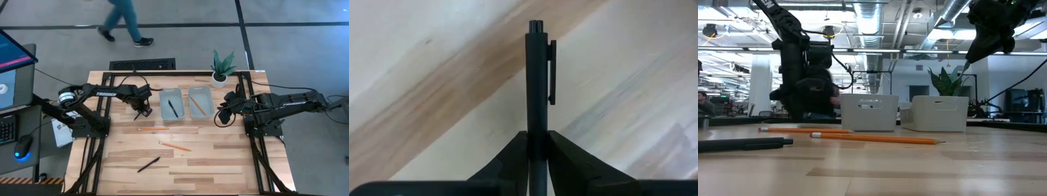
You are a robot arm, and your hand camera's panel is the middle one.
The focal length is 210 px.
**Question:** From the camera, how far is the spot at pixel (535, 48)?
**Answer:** around 3.5 in

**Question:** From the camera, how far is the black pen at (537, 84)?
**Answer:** around 3.7 in

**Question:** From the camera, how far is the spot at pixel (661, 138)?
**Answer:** around 5.4 in

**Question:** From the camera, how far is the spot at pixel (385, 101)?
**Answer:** around 4.2 in

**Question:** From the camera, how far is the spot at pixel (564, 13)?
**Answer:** around 4.4 in

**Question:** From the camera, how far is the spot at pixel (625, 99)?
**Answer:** around 5.0 in

